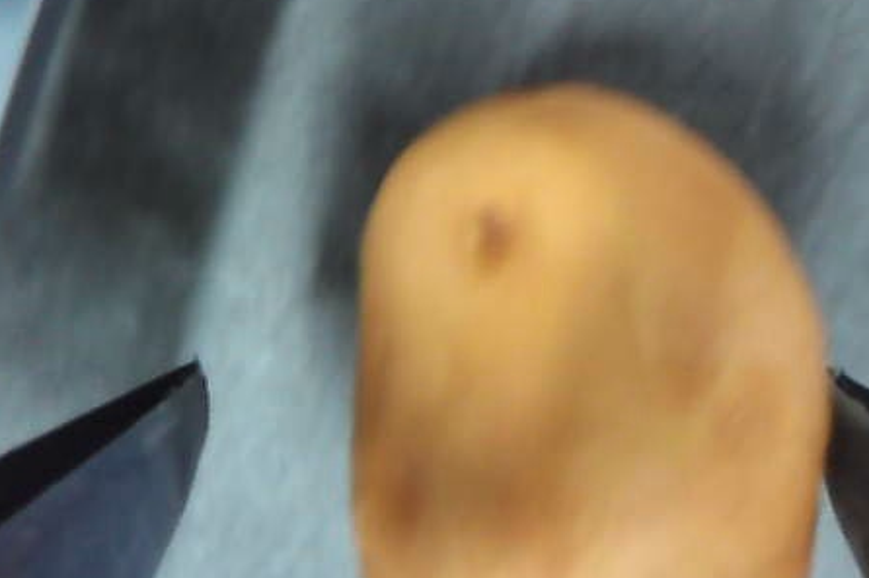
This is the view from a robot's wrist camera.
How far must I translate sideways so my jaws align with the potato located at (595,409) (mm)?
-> Right: 8 mm
